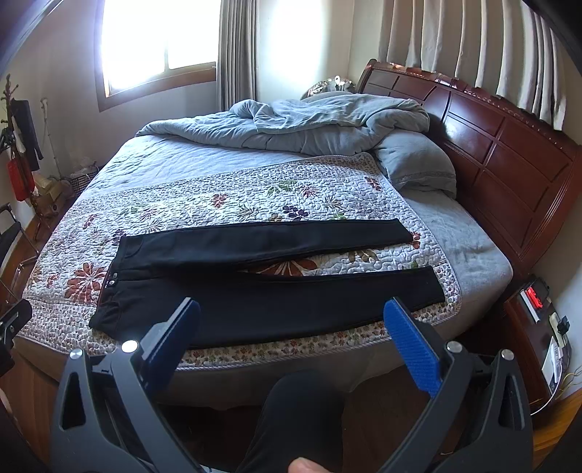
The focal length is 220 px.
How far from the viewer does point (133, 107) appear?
60.63 inches

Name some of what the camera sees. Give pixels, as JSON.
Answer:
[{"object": "wooden headboard", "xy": [509, 153]}, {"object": "nightstand", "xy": [538, 328]}]

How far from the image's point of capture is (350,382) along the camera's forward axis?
0.52 meters

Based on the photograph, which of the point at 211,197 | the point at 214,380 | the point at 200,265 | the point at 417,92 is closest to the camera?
the point at 214,380

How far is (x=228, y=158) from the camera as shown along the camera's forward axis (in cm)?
104.6

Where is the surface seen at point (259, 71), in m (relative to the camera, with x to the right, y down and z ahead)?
(-0.311, -1.542, 1.581)

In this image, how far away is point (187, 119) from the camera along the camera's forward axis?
130.2 cm

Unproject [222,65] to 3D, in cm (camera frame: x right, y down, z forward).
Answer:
(-62.4, -155.2, 144.6)

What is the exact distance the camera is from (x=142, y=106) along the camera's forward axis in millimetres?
1573

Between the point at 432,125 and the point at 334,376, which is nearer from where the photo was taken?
the point at 334,376

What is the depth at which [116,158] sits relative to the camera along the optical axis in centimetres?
112.4

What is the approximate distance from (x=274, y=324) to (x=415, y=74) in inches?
59.51

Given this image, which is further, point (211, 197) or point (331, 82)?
point (331, 82)

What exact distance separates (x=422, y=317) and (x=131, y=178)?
136.2 centimetres

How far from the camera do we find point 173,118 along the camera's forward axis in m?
1.77

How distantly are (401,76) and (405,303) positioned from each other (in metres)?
1.44

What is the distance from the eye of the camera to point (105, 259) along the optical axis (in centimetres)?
52.1

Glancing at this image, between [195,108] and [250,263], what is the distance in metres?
2.04
